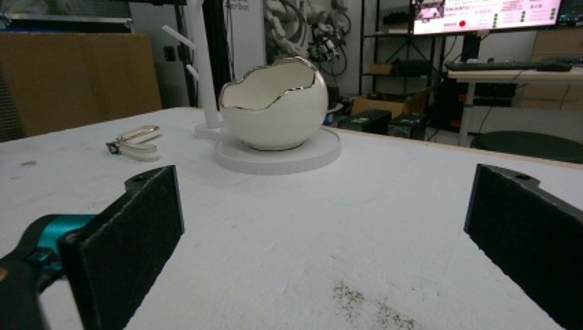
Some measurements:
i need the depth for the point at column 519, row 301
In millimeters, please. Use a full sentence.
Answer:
From the viewpoint of this photo, the point at column 519, row 301 is 155 millimeters away.
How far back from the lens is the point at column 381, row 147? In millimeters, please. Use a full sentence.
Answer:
Seen from the camera, the point at column 381, row 147 lies at a depth of 394 millimeters.
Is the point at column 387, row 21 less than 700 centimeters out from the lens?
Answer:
yep
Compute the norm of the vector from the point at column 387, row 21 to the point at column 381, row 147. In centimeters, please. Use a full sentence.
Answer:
The real-world distance between the point at column 387, row 21 and the point at column 381, row 147 is approximately 284.9 centimeters.
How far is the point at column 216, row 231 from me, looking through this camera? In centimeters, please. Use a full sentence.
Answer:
In this image, the depth of the point at column 216, row 231 is roughly 23.0 centimeters.
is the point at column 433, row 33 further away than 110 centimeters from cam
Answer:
yep
